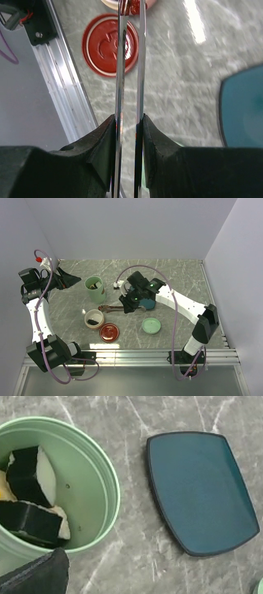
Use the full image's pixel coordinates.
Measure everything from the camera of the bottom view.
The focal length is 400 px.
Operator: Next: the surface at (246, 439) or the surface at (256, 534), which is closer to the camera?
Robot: surface at (256, 534)
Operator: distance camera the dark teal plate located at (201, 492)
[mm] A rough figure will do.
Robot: 583
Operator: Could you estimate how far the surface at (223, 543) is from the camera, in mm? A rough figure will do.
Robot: 565
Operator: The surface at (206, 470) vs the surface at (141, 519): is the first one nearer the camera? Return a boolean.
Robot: false
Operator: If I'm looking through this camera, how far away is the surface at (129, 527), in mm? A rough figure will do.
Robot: 510
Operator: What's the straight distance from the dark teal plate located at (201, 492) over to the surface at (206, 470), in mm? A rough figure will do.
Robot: 43
